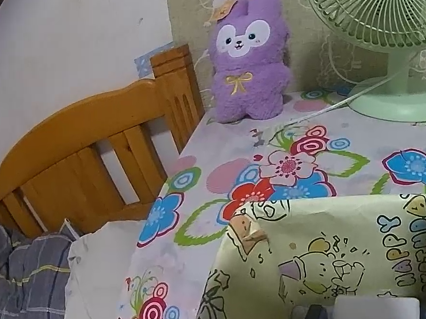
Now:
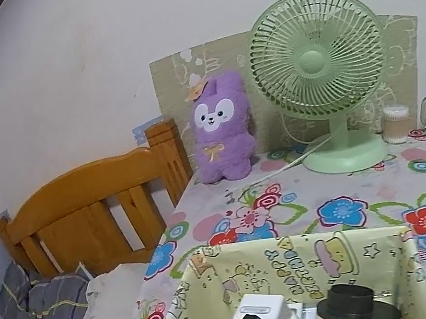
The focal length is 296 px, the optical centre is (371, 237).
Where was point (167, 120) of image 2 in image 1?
[180, 46]
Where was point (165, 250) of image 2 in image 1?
[167, 204]
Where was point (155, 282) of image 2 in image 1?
[153, 251]
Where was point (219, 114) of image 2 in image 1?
[250, 37]
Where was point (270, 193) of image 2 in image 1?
[312, 137]
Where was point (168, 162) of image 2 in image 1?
[176, 96]
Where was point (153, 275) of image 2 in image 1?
[149, 240]
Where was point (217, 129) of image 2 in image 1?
[246, 55]
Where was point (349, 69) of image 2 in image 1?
out of view
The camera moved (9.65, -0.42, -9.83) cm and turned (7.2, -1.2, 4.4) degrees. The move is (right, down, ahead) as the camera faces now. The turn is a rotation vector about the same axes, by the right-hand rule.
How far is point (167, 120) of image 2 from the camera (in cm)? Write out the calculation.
Same point in image 1: (180, 46)
Lens distortion: too large to triangulate
Depth by eye ≈ 49.0 cm
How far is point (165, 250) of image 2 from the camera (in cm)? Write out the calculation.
Same point in image 1: (167, 204)
Lens distortion: too large to triangulate
Depth by eye ≈ 38.8 cm
